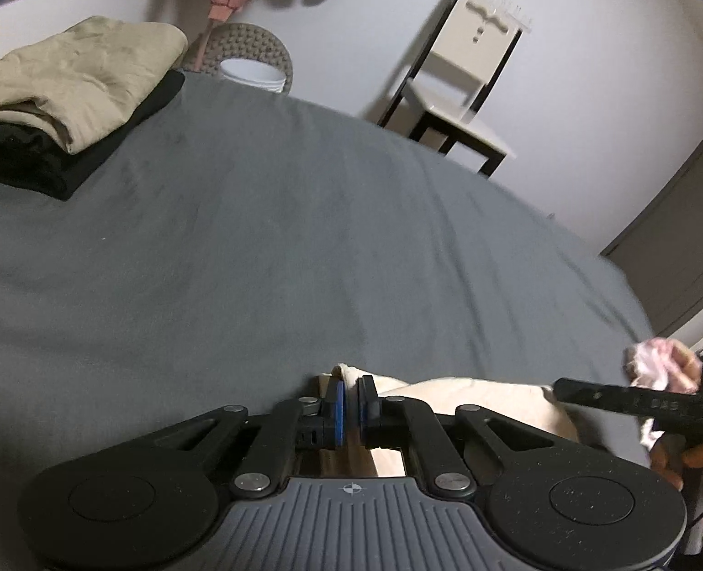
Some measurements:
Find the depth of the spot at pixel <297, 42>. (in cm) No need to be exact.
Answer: 117 centimetres
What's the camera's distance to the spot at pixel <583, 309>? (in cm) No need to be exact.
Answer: 38 centimetres
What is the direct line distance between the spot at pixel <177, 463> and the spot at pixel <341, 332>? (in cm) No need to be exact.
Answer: 13 centimetres
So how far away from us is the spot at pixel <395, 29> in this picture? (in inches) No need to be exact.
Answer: 45 inches
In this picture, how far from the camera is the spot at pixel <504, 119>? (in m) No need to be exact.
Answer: 1.44 metres
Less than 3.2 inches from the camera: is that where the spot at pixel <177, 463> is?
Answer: yep
